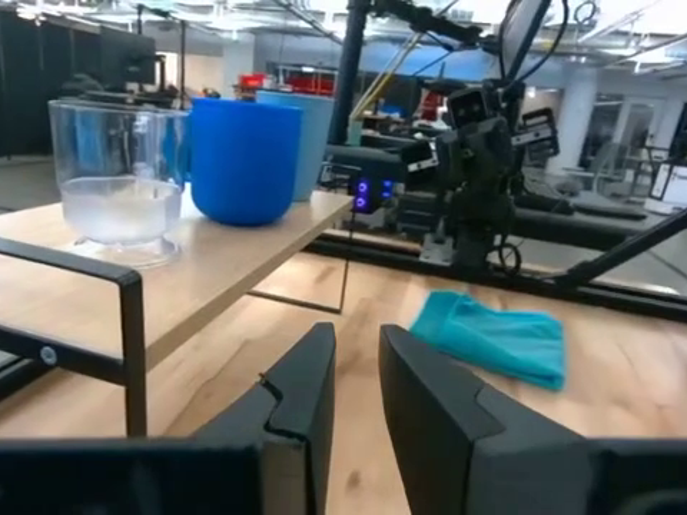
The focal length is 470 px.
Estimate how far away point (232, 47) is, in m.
4.343
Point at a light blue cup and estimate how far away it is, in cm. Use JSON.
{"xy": [317, 106], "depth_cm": 44.6}
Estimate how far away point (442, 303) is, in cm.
68.7
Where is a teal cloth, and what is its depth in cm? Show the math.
Location: (507, 342)
Edges: (421, 312), (563, 356)
Apparent size = sqrt((563 - 421)^2 + (356 - 312)^2) = 149 px
Physical size: about 18.8 cm
Distance = focal length * physical size / apparent size = 470 * 18.8 / 149 = 59.3 cm
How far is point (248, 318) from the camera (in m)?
0.632
